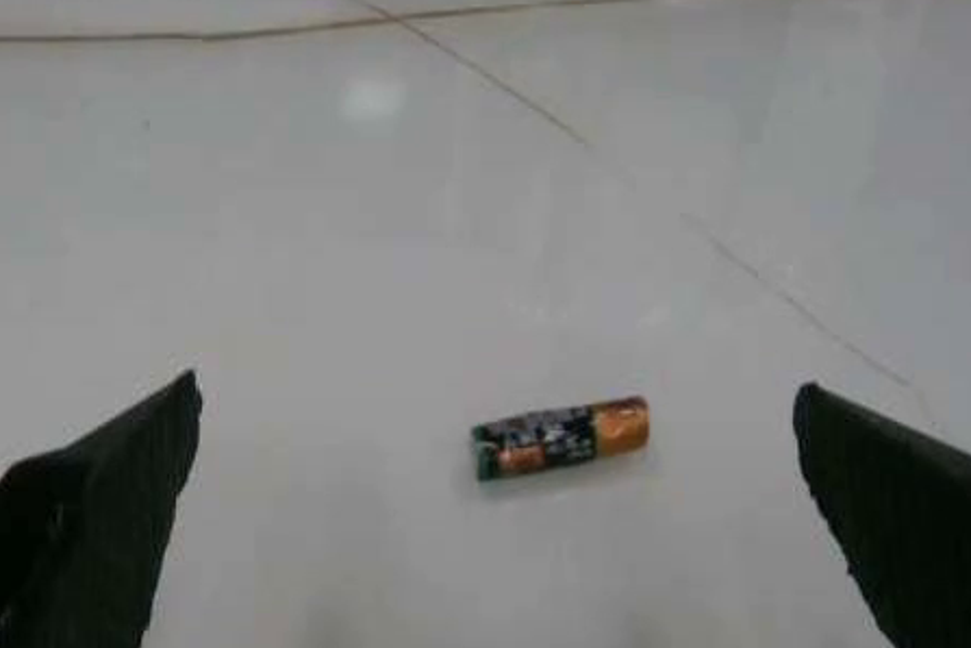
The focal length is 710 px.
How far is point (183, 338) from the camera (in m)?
0.21
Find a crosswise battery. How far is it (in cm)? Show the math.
Location: (561, 438)
Opposite edges: (474, 454), (647, 421)
Span in pixels = √((647 − 474)² + (454 − 421)²) = 176 px
Real span ≈ 4.4 cm
Depth = focal length × real span / span in pixels = 710 × 4.4 / 176 = 17.8 cm
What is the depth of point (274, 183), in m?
0.26
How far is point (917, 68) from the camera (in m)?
0.30
